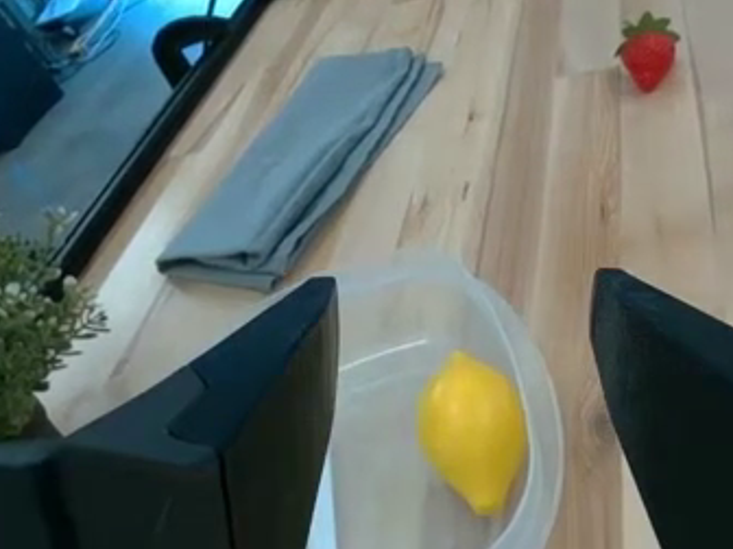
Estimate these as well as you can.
how much distance between gripper fingers and the red strawberry near (646, 46)
Roughly is fine. Write numbers in words.
Answer:
three hundred seventy-two millimetres
Sideways and up-down adjustment to point the claw at the yellow fruit near (472, 436)? Roughly is fine. Write numbers in words.
Answer:
eighteen millimetres right, one hundred twenty-five millimetres down
Exercise: find the lateral displacement from the fingertips to the grey-blue cloth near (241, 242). Roughly is fine. Write numbers in words.
Answer:
one hundred eight millimetres left
